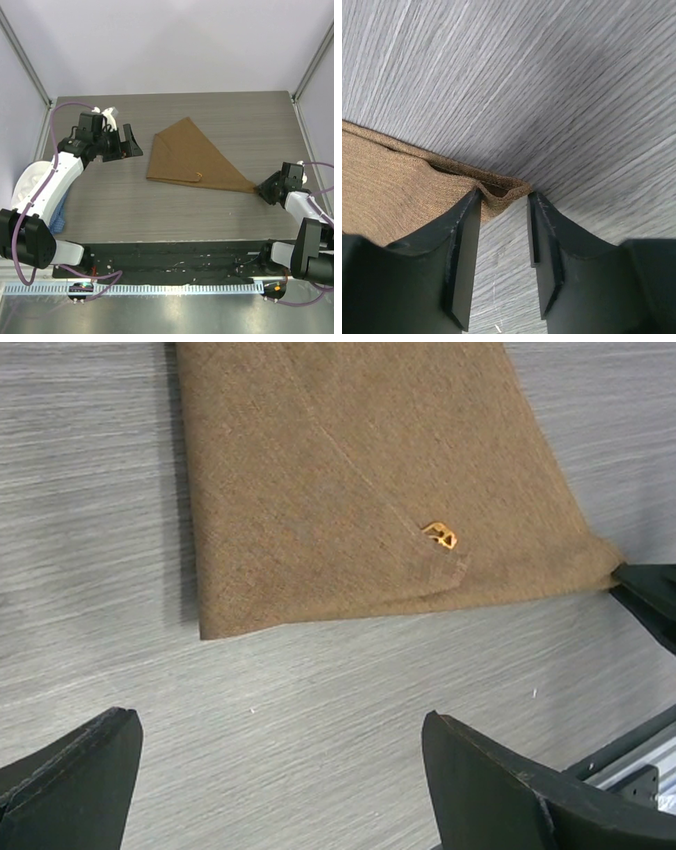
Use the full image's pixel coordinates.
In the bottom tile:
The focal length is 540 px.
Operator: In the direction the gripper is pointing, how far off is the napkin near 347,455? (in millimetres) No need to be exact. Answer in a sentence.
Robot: Along the tool axis, the napkin near 347,455 sits beyond the tool tip by 239 mm.
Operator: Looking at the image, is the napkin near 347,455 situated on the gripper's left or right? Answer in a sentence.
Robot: Relative to the gripper, the napkin near 347,455 is on the right.
